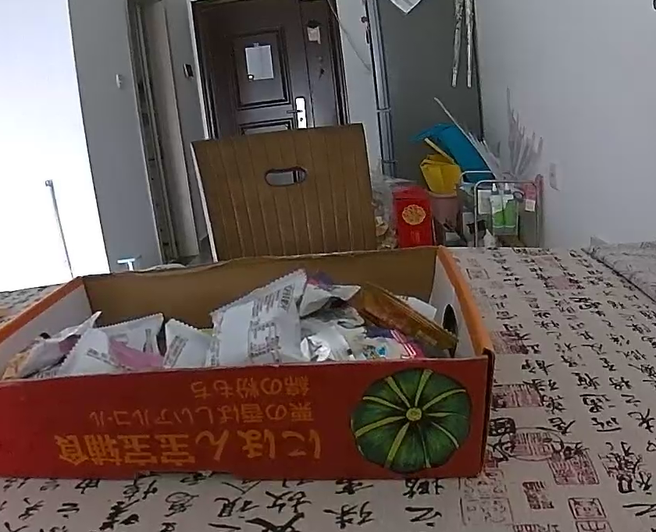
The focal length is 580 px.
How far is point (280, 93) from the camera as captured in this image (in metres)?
4.719

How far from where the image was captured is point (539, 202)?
6.802 feet

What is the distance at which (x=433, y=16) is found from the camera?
9.476 ft

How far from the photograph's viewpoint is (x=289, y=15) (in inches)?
178.45

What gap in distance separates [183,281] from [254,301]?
0.660ft

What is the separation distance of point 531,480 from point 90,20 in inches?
126.94

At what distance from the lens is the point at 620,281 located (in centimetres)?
60.6

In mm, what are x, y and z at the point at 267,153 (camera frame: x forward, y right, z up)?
(1310, -132, 261)

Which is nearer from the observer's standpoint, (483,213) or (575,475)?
(575,475)

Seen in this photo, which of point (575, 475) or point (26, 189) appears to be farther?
point (26, 189)

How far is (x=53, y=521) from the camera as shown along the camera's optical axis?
0.263 metres

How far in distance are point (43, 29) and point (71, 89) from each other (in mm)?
382

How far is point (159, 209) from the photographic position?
3.740m

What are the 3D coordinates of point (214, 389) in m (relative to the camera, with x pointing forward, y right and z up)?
(0.272, -0.055, -0.059)

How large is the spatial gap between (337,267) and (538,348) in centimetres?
17.4

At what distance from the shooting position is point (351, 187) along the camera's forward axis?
1.329 m

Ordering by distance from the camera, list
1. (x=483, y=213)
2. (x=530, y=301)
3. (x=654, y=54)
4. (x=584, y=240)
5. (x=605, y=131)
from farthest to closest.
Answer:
(x=483, y=213)
(x=584, y=240)
(x=605, y=131)
(x=654, y=54)
(x=530, y=301)

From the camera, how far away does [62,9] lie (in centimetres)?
251.4

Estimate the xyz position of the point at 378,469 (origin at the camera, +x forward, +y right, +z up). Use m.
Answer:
(0.281, 0.026, -0.102)

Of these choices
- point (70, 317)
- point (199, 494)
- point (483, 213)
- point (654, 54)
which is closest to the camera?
point (199, 494)

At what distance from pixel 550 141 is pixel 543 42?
1.177 ft

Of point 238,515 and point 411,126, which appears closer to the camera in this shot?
point 238,515

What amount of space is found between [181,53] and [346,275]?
14.213 feet
